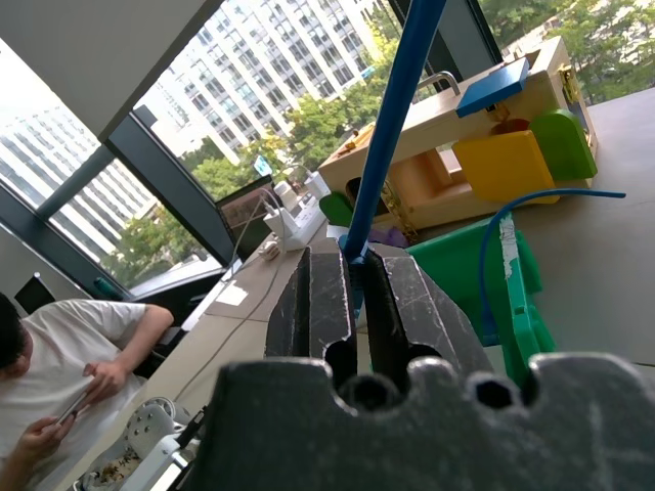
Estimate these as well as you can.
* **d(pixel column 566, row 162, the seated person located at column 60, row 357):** 114 centimeters.
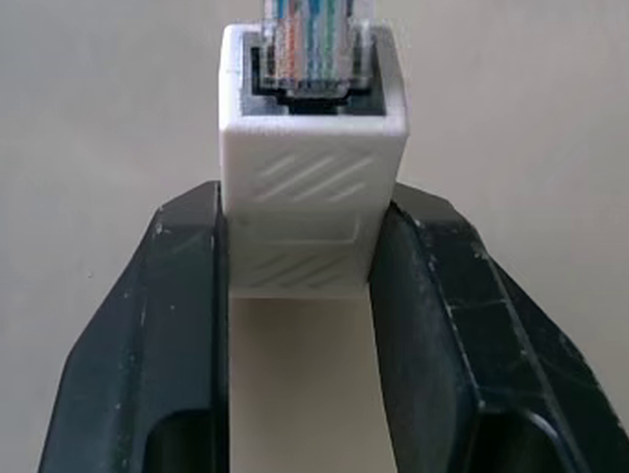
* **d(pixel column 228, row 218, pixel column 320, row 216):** 1 centimeter.
